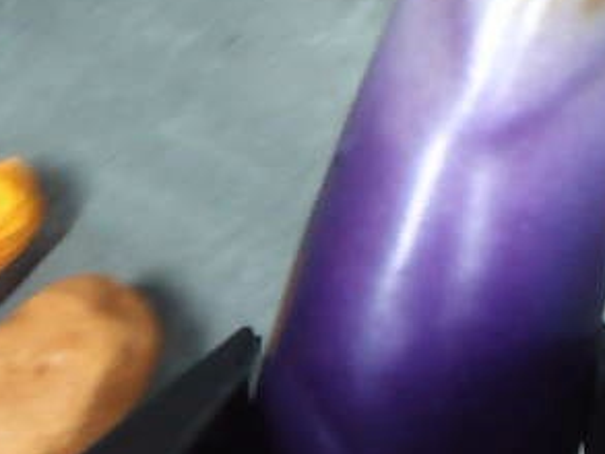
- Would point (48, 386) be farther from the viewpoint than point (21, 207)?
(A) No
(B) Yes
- A
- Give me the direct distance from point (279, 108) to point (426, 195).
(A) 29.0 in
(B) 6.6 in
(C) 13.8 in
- C
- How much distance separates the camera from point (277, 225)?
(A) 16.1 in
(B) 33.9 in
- A
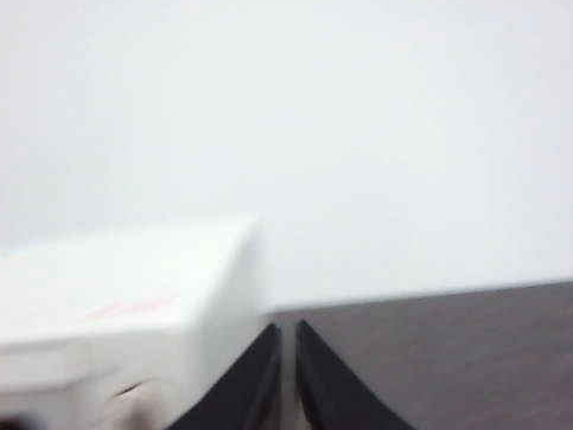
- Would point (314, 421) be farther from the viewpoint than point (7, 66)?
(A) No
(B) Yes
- A
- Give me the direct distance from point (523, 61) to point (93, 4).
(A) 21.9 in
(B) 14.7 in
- A
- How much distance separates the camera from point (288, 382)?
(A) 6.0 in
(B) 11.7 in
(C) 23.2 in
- C
